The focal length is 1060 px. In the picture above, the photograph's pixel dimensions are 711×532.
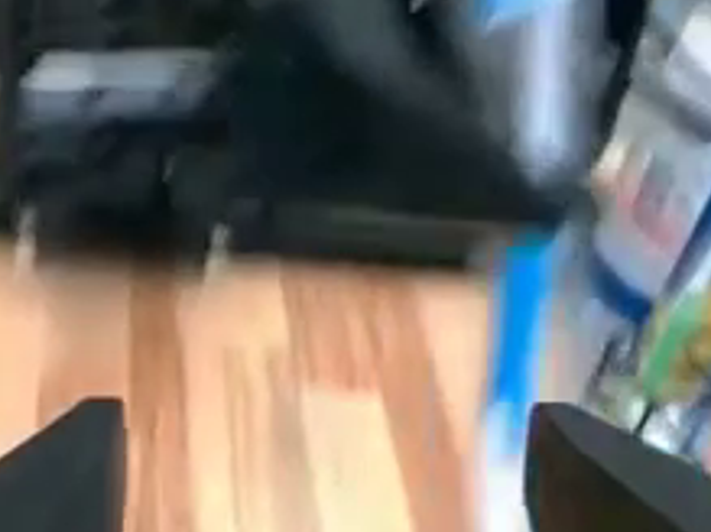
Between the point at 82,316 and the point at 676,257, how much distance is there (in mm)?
305

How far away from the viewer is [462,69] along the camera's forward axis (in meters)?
0.229

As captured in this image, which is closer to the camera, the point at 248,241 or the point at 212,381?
the point at 212,381

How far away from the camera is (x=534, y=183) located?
207 mm

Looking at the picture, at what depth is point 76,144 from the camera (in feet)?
0.775

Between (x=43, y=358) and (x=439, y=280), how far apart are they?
25.1 centimetres

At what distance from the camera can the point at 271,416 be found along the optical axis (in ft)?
1.726

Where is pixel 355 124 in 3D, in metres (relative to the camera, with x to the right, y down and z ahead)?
(-0.001, -0.031, 0.232)

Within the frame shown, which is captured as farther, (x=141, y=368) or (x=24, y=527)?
(x=141, y=368)

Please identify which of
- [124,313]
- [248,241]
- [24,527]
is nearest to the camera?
[24,527]

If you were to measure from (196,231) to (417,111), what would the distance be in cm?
40.6

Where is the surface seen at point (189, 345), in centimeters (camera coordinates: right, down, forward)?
(-8.9, 4.2, 55.3)

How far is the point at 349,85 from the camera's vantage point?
229mm

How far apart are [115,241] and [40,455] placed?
53.1cm

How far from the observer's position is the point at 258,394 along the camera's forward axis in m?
0.537

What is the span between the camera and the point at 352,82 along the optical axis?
0.228m

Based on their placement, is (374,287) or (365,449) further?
(374,287)

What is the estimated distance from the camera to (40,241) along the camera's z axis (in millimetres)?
587

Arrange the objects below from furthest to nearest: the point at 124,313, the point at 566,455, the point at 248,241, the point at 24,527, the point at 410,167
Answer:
the point at 248,241 > the point at 124,313 > the point at 410,167 > the point at 566,455 > the point at 24,527

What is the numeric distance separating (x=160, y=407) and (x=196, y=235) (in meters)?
0.132

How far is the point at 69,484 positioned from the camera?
0.267ft

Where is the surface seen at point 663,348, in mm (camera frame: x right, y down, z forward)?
(134, 37, 486)

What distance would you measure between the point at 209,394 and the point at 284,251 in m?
0.133
